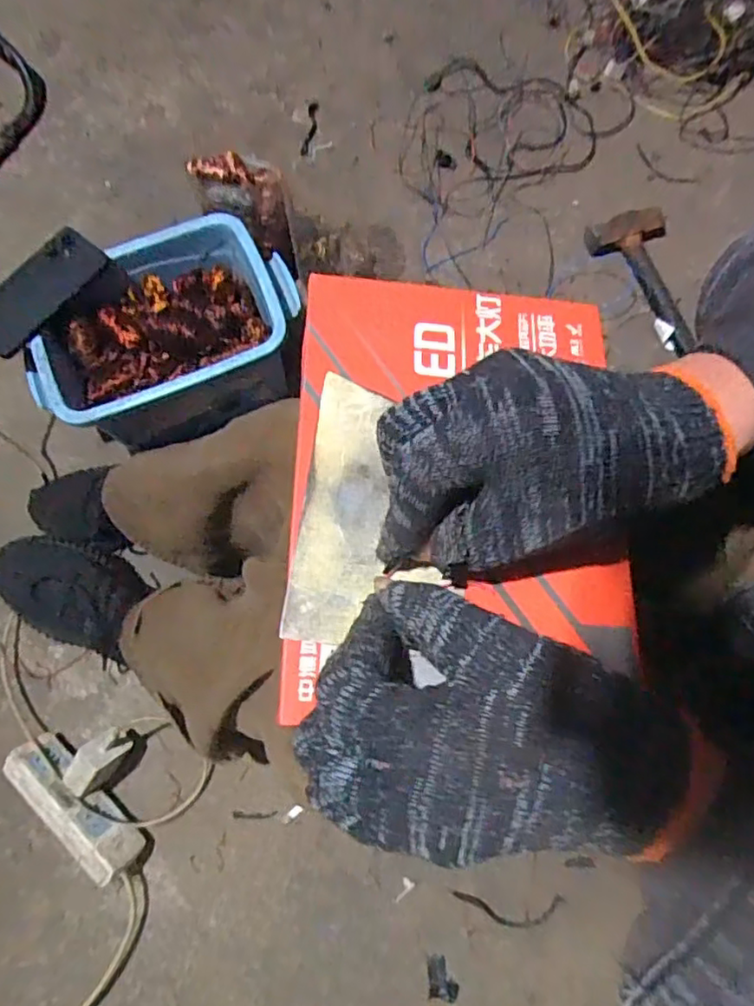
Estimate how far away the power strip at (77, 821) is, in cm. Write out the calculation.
Endpoints: (21, 744), (125, 870)
Physical size ≈ 17.7 cm
Size in the image = √((125 - 21)² + (870 - 744)²) = 163 px
Focal length ≈ 630 px
Depth = focal length × physical size / size in the image = 630 × 17.7 / 163 = 68.4 cm
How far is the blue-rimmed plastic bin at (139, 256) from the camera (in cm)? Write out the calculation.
Endpoints: (27, 385), (297, 285)
Physical size ≈ 34.4 cm
Size in the image = √((297 - 27)² + (385 - 285)²) = 288 px
Depth = focal length × physical size / size in the image = 630 × 34.4 / 288 = 75.2 cm
